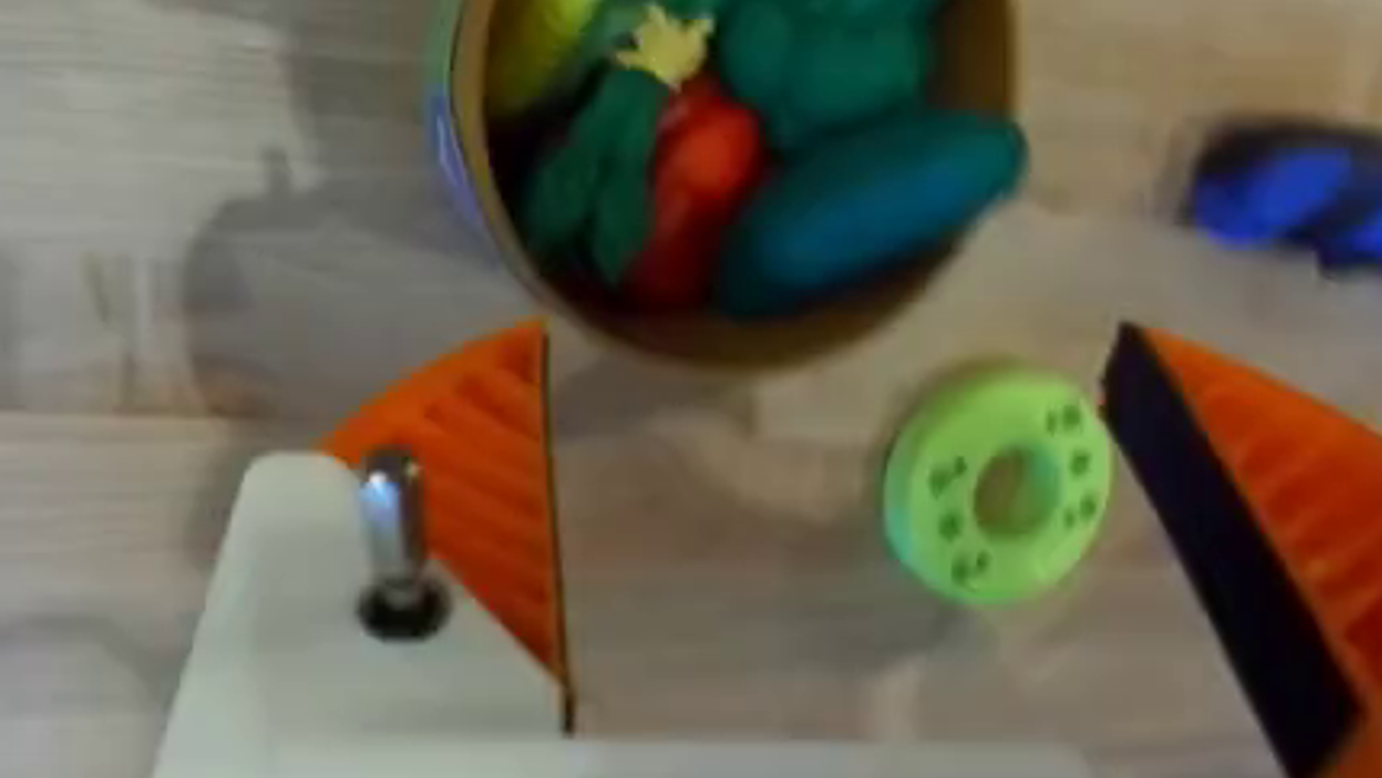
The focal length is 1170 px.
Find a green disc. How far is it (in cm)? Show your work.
Location: (997, 477)
Edge pixels: (984, 601), (1010, 368)
Span in the image = sqrt((1010 - 984)^2 + (601 - 368)^2) = 234 px
Real span ≈ 8.5 cm
Depth = focal length * real span / span in the image = 1170 * 8.5 / 234 = 42.5 cm
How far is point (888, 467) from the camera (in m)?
0.413
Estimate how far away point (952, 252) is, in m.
0.287
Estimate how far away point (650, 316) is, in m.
0.306
